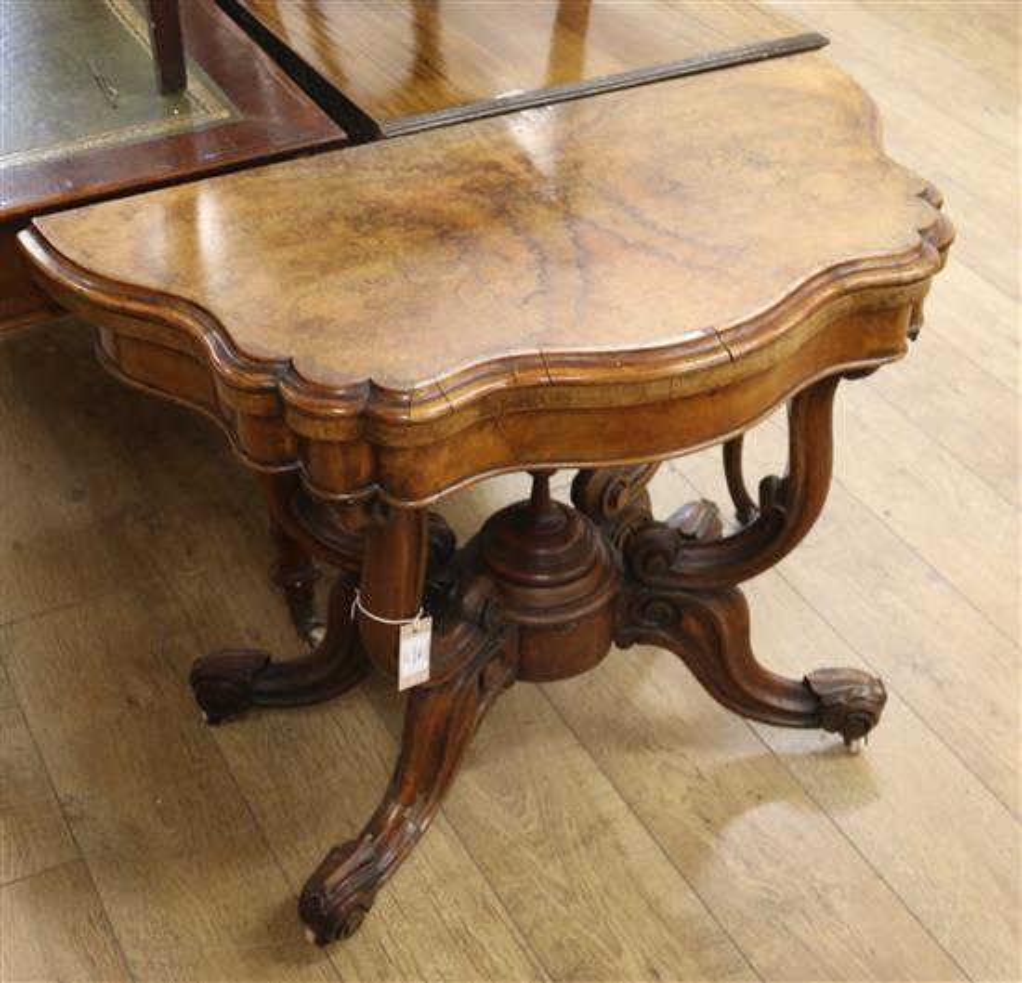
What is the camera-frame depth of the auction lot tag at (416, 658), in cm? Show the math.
Edge pixels: (416, 617), (412, 688)
Real span across the line of sight ≈ 5.9 cm
Apparent span = √((416 - 412)² + (688 - 617)²) = 71 px
Focal length ≈ 1420 px
Distance from the camera = focal length · real span / apparent span = 1420 · 5.9 / 71 = 118.0 cm
